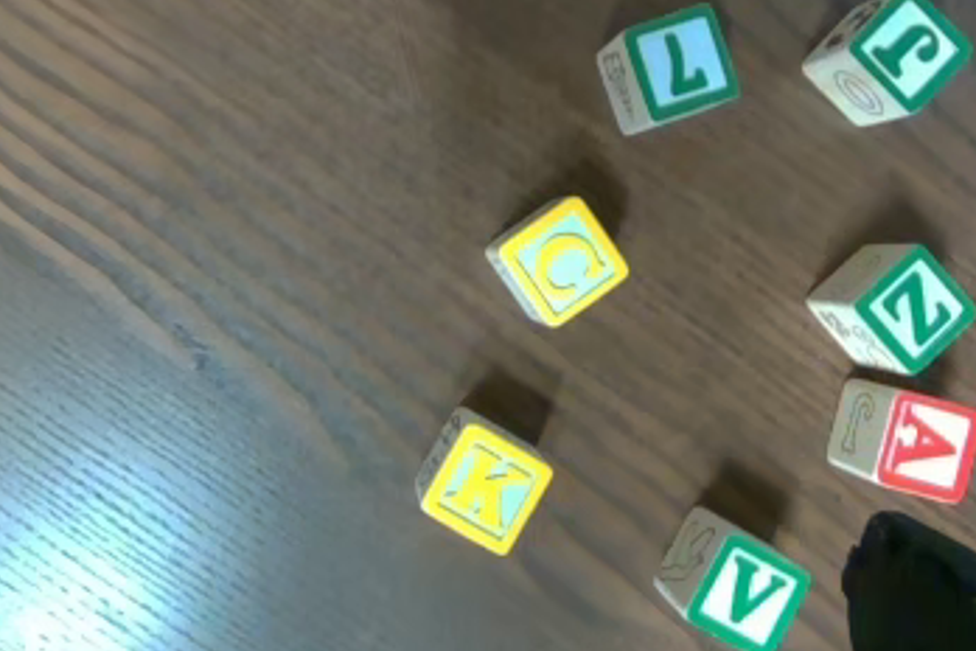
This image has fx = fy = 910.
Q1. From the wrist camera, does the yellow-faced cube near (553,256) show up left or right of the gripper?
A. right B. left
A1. A

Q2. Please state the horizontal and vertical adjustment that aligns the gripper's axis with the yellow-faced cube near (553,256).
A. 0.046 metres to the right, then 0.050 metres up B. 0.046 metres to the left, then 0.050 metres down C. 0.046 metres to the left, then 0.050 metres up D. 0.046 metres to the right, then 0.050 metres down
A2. D

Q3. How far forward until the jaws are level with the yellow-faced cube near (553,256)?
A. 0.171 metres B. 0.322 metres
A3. A

